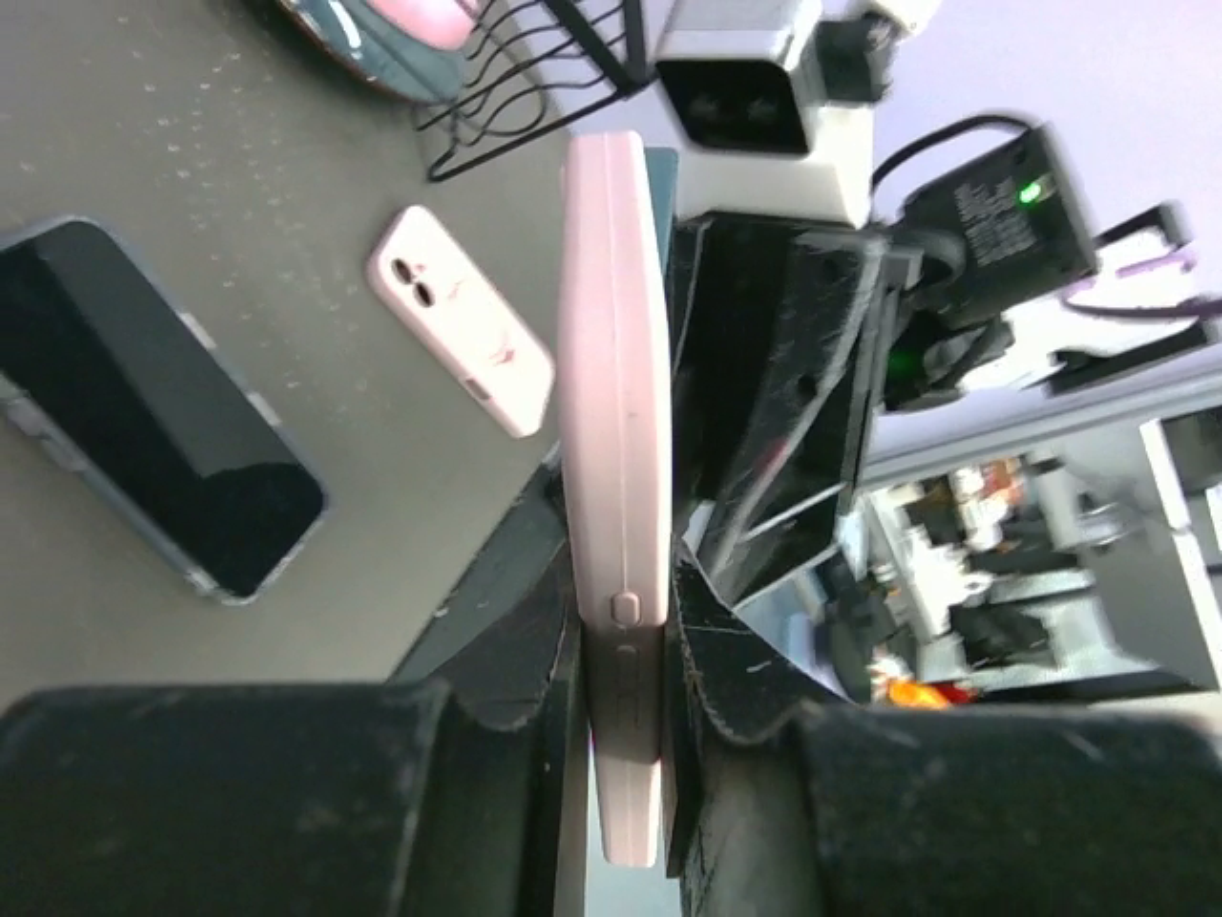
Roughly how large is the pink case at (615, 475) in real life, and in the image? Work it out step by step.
Physical span ≈ 12.1 cm
Endpoints: (607, 135), (626, 864)
Span in the image = √((626 − 607)² + (864 − 135)²) = 729 px
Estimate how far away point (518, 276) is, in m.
0.550
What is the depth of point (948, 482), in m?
1.394
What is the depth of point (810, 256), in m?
0.206
